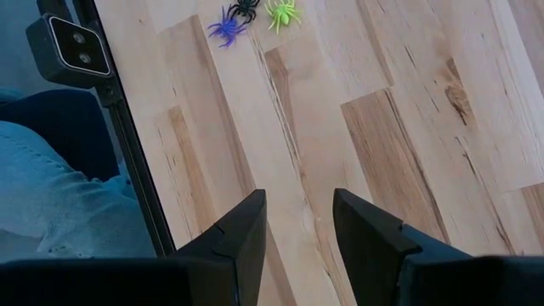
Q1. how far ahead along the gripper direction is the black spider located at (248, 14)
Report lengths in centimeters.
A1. 16.5 cm

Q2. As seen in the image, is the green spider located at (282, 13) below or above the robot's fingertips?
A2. above

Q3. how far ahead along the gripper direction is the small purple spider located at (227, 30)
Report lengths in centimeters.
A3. 16.5 cm

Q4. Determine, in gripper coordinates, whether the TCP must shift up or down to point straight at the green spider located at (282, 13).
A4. up

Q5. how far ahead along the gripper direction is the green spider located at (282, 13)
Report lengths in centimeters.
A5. 15.6 cm

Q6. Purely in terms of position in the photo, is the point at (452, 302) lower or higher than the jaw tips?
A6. lower

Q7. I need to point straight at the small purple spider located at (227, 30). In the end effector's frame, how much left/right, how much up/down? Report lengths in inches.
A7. left 2.1 in, up 2.8 in

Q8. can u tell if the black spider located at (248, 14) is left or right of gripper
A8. left

